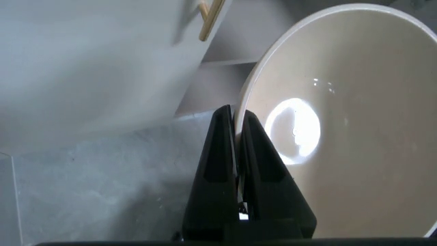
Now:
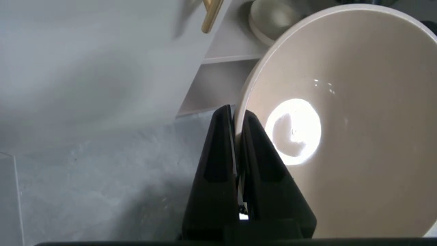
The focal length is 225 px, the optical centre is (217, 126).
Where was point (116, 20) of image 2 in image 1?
[118, 29]
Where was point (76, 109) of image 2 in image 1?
[75, 111]
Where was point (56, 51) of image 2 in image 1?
[60, 57]
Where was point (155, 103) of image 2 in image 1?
[152, 105]
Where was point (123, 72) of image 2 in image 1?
[123, 75]
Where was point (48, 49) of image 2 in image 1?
[53, 55]
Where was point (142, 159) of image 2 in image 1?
[139, 159]
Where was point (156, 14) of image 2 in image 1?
[155, 23]
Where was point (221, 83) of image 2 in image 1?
[217, 85]
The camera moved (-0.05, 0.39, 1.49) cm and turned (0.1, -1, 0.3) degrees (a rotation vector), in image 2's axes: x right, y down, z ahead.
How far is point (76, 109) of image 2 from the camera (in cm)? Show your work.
Match in image 1: (75, 111)
Lens distortion: small
Without the rotation = (75, 111) rotated by (-0.1, 1, -0.3) degrees = (80, 112)
Shift in x = 80 - 76 = 4 px, too small to triangulate
Estimated depth ≈ 39.3 cm
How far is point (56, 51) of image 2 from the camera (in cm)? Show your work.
Match in image 1: (60, 57)
Lens distortion: small
Without the rotation = (60, 57) rotated by (-0.1, 1, -0.3) degrees = (65, 59)
Shift in x = 65 - 56 = 9 px, too small to triangulate
Estimated depth ≈ 24.1 cm
